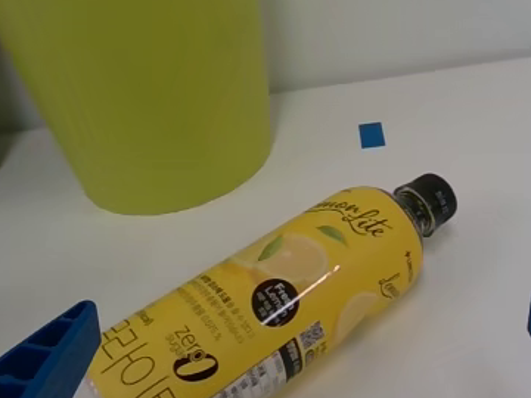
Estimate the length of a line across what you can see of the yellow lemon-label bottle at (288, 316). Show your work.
Real size ≈ 6.0 cm
Endpoints: (245, 247), (315, 359)
Size in the image = √((315 - 245)² + (359 - 247)²) = 132 px
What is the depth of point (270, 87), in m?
0.565
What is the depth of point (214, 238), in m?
0.386
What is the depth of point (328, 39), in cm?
54.0
